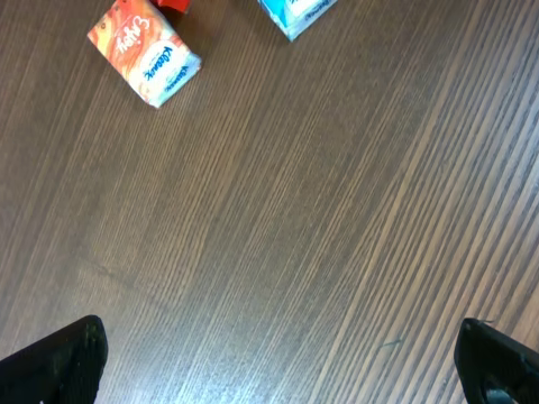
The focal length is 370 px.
lateral correction for the small teal packet at (300, 17): right
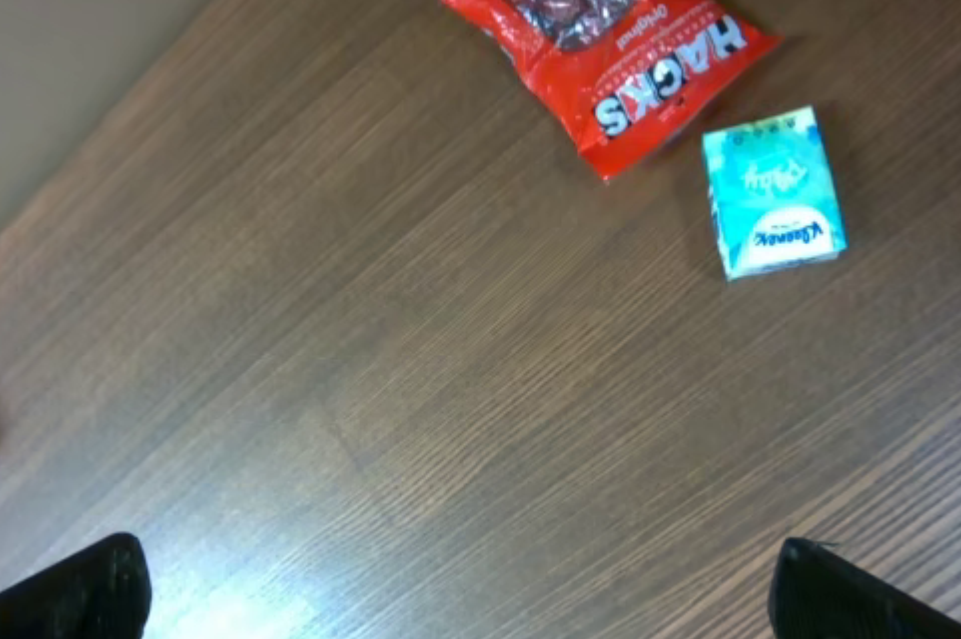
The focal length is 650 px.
lateral correction for the teal packet at (774, 200): right
